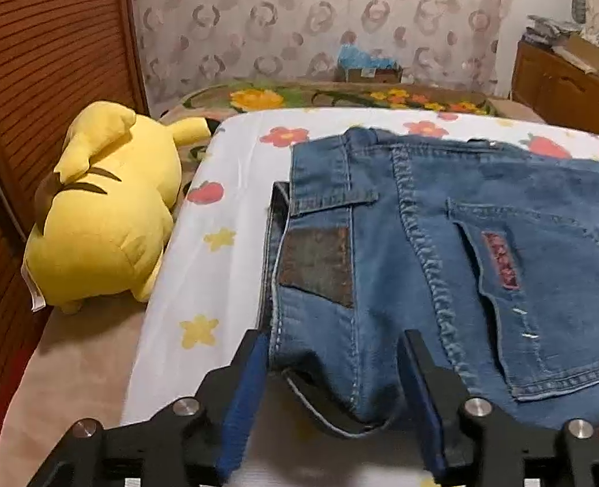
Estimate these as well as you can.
Query: Compared to the point at (x=77, y=151), how much farther from the lens is the point at (x=368, y=98)?
A. 0.804 metres B. 3.235 metres C. 6.492 metres D. 1.612 metres
Result: A
Query: Tell me how far into the scene the point at (x=422, y=263) sits, measured from the camera.
A. 0.616 metres B. 0.192 metres C. 0.283 metres D. 0.418 metres
Result: B
Query: Of the two, the point at (x=186, y=136) and the point at (x=75, y=221), which one is farther back?
A. the point at (x=186, y=136) B. the point at (x=75, y=221)
Result: A
Query: what is distance between the point at (x=422, y=263) and the point at (x=77, y=151)
A. 0.511 metres B. 0.175 metres C. 0.299 metres
Result: A
